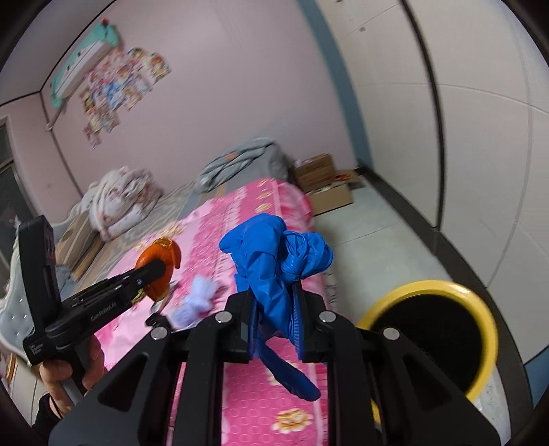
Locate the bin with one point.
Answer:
(480, 316)

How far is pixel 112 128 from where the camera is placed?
4.730 ft

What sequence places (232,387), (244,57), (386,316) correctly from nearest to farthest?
(232,387) < (386,316) < (244,57)

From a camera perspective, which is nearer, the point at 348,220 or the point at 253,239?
the point at 253,239

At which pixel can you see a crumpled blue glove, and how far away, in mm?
(275, 261), 101 mm

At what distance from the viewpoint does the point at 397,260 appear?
0.970 meters

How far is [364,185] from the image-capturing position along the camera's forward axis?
5.428 ft

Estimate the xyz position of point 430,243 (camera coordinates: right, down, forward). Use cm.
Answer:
(80.1, 10.7, 87.4)

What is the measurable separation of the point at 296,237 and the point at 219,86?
1.741m

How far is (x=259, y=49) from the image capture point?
1222 millimetres

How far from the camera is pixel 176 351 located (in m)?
0.062

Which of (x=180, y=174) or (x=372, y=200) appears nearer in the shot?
(x=372, y=200)

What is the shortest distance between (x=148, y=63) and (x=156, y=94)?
340mm

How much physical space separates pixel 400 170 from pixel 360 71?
1.946 feet

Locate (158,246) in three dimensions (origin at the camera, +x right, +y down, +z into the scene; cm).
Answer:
(-12.6, 2.6, 20.0)

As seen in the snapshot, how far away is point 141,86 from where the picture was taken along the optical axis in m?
1.278

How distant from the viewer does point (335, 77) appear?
1258mm

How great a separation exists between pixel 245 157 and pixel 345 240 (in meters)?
0.842

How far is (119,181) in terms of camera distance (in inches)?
52.48
